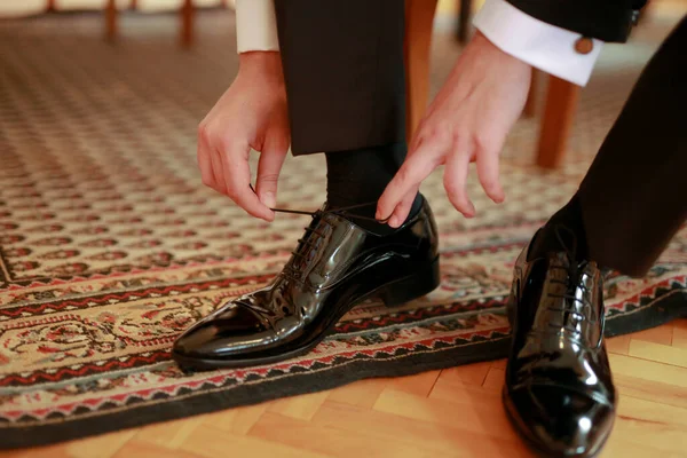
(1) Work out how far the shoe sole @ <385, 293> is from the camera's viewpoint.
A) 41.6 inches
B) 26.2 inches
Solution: A)
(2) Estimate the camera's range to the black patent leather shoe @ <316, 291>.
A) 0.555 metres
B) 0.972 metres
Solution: B)
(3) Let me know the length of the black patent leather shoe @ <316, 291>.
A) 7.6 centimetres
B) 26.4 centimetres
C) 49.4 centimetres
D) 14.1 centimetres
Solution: B)
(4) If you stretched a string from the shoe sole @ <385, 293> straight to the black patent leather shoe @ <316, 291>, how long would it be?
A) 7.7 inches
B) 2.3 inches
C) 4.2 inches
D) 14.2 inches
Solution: C)
